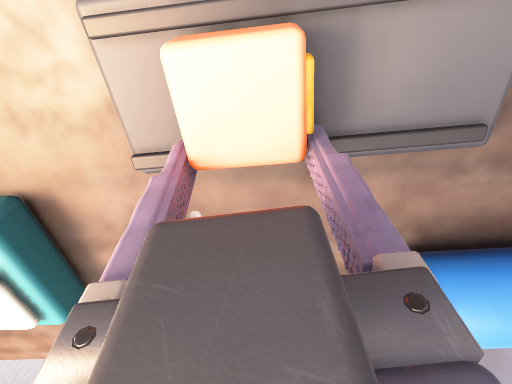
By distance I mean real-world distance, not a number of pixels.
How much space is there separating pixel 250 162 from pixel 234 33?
5.6cm

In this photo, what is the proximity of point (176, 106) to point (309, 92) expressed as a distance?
0.196 feet

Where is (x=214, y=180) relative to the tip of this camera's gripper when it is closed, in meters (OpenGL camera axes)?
(-0.025, -0.019, -0.039)

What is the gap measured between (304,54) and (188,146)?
0.216 ft

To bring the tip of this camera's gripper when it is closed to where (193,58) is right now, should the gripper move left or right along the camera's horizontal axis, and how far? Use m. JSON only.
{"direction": "left", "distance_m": 0.021}

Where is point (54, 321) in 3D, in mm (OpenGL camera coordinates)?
(-173, -111, -246)

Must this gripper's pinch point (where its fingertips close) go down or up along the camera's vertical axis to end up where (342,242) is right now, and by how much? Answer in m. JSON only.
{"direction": "down", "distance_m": 0.044}

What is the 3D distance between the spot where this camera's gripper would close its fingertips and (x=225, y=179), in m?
0.046

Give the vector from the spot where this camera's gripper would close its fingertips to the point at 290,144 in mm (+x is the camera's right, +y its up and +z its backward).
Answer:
(21, -5, 31)

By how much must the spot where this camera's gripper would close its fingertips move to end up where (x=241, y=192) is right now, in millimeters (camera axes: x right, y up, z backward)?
(-6, -27, -45)

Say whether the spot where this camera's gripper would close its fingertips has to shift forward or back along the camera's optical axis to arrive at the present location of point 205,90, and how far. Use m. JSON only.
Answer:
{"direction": "back", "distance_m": 0.045}

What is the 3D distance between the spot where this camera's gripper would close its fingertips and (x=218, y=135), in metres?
0.035

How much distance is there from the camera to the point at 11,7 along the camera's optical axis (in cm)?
14.7

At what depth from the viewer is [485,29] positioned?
0.137 meters

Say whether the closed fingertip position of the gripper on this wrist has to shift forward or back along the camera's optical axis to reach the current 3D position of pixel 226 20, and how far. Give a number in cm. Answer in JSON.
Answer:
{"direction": "back", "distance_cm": 3.4}

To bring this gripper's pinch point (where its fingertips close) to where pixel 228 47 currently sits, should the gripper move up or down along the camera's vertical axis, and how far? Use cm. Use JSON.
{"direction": "up", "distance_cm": 3.0}

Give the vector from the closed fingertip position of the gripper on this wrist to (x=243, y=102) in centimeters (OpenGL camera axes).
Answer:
(-0.1, 1.2, 4.2)

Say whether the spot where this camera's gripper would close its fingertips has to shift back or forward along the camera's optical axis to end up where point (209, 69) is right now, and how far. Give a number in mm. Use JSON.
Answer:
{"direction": "back", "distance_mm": 50}

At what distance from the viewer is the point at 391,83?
0.152 metres

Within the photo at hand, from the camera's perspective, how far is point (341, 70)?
14.9 cm
